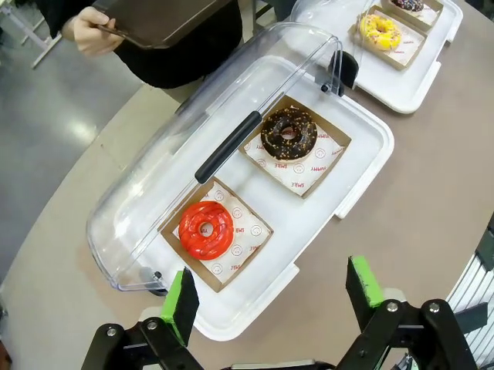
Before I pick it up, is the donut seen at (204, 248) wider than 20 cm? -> nope
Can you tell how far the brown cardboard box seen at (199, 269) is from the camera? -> 43 cm
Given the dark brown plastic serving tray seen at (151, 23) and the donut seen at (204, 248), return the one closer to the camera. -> the dark brown plastic serving tray
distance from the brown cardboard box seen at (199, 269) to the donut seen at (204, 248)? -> 4 cm
